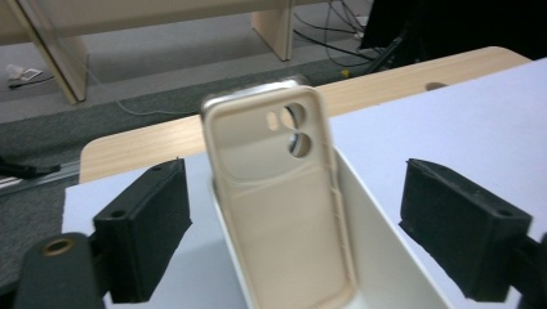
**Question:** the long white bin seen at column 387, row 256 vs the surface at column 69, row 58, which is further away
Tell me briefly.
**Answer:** The surface at column 69, row 58.

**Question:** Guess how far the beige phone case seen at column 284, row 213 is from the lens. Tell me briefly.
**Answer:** Depth: 20 cm.

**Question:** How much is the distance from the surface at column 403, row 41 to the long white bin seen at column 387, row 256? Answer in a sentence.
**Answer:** I get 147 cm.

